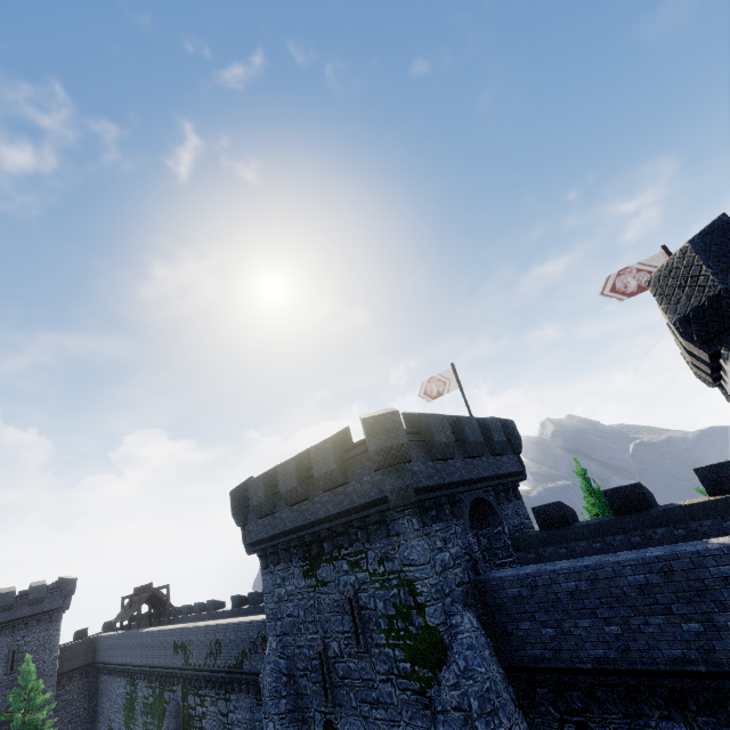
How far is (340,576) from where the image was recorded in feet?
46.1

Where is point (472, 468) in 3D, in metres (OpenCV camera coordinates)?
(4.70, 4.50, 15.90)

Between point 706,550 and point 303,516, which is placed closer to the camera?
point 706,550

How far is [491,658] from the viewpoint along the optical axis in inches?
438

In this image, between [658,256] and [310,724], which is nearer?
[310,724]

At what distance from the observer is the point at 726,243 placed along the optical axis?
7.31m

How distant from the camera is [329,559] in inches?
575

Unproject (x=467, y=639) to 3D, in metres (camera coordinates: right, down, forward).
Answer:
(3.10, 8.34, 11.10)

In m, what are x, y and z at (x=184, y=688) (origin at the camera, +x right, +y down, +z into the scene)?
(-13.74, 24.58, 27.75)

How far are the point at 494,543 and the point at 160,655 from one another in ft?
102

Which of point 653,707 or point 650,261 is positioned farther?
point 650,261

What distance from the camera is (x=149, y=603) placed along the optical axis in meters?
42.4

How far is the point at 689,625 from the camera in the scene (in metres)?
9.27

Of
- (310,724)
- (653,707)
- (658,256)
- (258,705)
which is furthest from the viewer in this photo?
(258,705)

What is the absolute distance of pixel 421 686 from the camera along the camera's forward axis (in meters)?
11.1

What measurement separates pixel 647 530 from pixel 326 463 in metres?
11.7

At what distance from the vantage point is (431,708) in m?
10.7

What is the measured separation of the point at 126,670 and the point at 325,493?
39492 millimetres

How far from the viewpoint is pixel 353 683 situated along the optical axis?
12.9m

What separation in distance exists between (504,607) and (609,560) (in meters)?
3.90

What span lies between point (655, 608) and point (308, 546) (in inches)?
463

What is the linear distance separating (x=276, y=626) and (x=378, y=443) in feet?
35.0

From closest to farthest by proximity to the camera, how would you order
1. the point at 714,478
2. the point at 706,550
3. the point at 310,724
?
the point at 706,550
the point at 714,478
the point at 310,724
